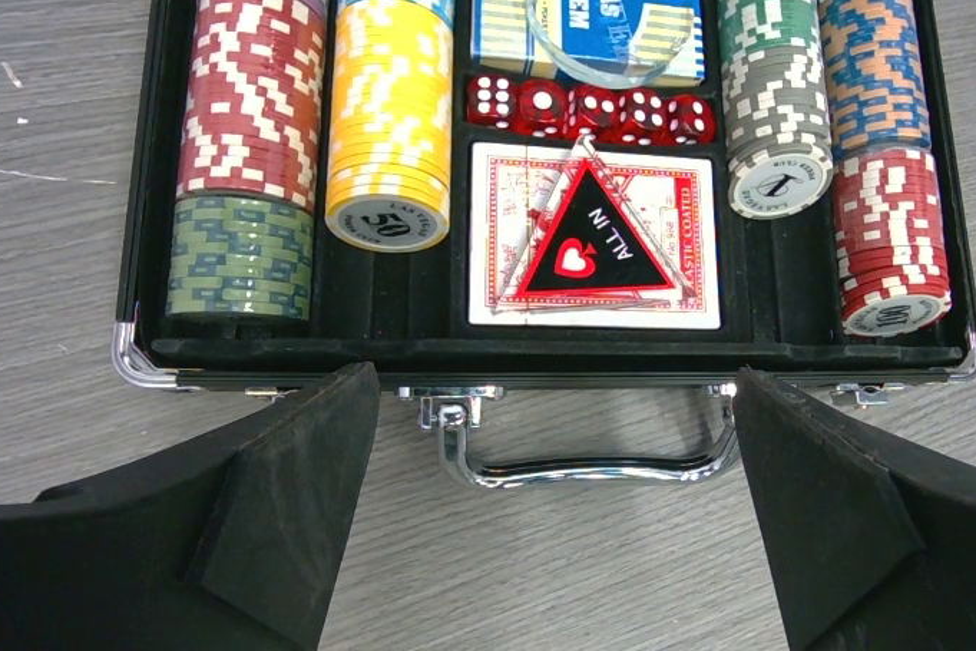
What is the Euclidean distance from the gripper fingertips to the case handle at (452, 410)? In cm, please. Use a full sentence.
Answer: The straight-line distance between the gripper tips and the case handle at (452, 410) is 5.8 centimeters.
